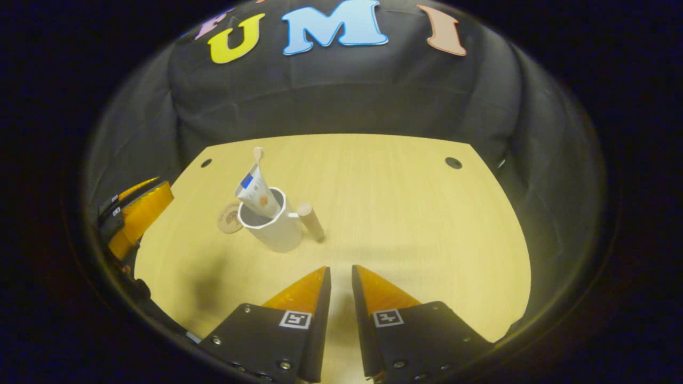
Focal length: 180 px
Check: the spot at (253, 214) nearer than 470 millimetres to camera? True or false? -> true
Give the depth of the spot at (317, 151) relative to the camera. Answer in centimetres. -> approx. 49.1 centimetres
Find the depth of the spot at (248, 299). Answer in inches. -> approx. 8.3 inches
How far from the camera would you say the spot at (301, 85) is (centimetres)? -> approx. 45.4 centimetres
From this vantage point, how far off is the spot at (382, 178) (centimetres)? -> approx. 39.4 centimetres
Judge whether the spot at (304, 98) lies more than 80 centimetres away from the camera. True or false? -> false
